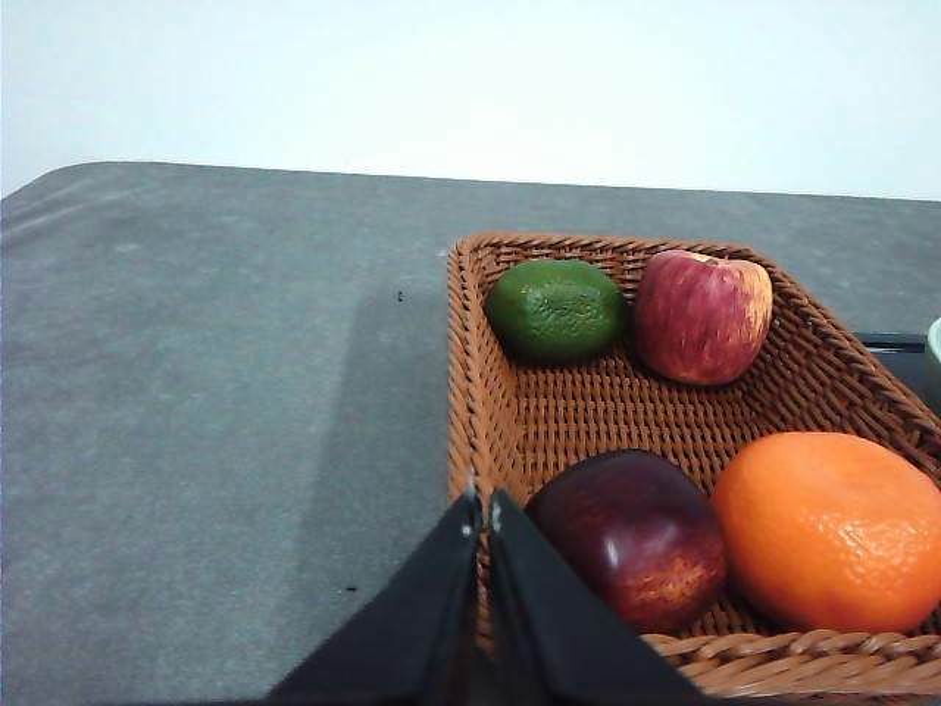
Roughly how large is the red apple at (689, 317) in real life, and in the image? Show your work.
True size ≈ 6.9 cm
Edges: (633, 308), (768, 330)
Apparent size = √((768 − 633)² + (330 − 308)²) = 137 px
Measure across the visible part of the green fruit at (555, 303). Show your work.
True size ≈ 5.6 cm
Edges: (555, 261), (555, 362)
Apparent size = 362 − 261 = 101 px
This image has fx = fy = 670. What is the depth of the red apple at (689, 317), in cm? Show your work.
Distance = focal length × true size ÷ apparent size = 670 × 6.9 ÷ 137 = 33.7 cm
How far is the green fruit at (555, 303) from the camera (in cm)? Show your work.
Distance = focal length × true size ÷ apparent size = 670 × 5.6 ÷ 101 = 37.1 cm
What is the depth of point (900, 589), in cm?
20.4
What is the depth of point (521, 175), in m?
0.728
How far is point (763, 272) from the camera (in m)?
0.355
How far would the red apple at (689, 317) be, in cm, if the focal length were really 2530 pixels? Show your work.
Distance = focal length × true size ÷ apparent size = 2530 × 6.9 ÷ 137 = 127.4 cm
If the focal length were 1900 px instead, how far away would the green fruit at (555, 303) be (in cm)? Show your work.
Distance = focal length × true size ÷ apparent size = 1900 × 5.6 ÷ 101 = 105.3 cm
